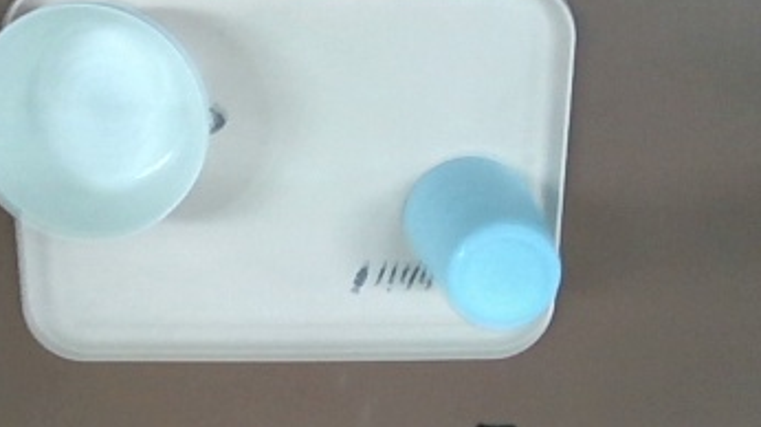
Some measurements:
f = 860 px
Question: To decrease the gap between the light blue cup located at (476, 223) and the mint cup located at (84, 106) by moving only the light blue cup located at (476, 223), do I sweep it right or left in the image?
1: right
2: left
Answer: 2: left

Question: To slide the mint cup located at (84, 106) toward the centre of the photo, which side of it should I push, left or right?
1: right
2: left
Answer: 2: left

